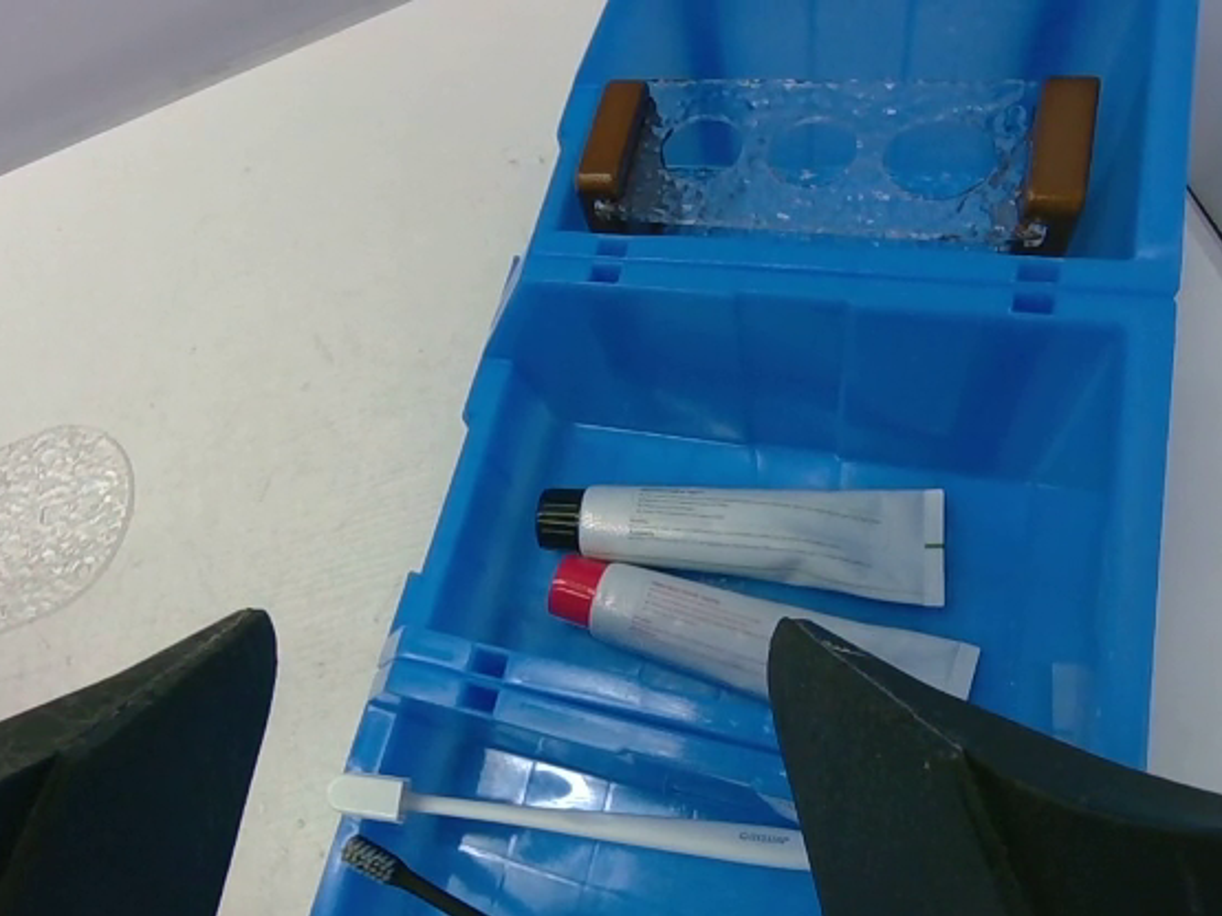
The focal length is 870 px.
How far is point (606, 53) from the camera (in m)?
0.39
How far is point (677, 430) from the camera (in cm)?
38.8
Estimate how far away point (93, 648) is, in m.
0.44
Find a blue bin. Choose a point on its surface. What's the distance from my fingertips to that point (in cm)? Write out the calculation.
Where the fingertips would meet: at (517, 635), depth: about 14.9 cm
Blue bin: at (738, 362), depth: about 32.5 cm
Forward = object depth - fingertip depth = 32.5 - 14.9 = 17.6 cm
Right of the fingertips: about 7.9 cm
Down from the fingertips: about -8.0 cm
Distance = sqrt(forward^2 + right^2 + down^2) = sqrt(17.6^2 + 7.9^2 + (-8.0)^2) = 20.9 cm
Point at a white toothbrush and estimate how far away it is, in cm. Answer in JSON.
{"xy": [379, 798], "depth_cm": 29.9}
